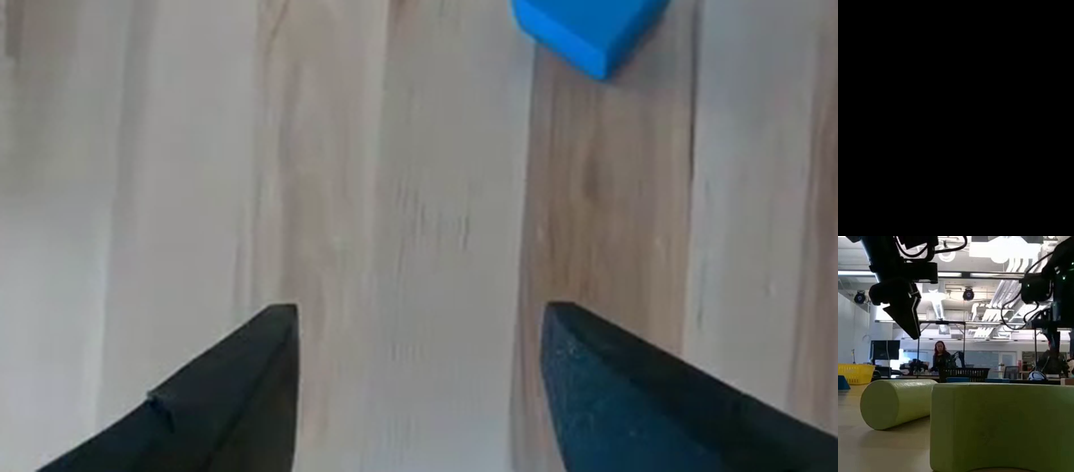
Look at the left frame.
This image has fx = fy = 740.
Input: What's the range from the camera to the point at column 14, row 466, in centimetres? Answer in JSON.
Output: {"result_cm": 24.7}
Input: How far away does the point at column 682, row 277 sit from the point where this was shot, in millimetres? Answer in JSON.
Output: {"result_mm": 202}
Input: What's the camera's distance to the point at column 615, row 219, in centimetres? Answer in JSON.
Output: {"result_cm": 20.6}
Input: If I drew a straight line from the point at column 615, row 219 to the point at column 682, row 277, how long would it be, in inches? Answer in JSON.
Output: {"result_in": 0.9}
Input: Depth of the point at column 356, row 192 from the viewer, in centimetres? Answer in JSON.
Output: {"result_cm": 22.2}
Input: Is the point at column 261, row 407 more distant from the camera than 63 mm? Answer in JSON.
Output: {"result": true}
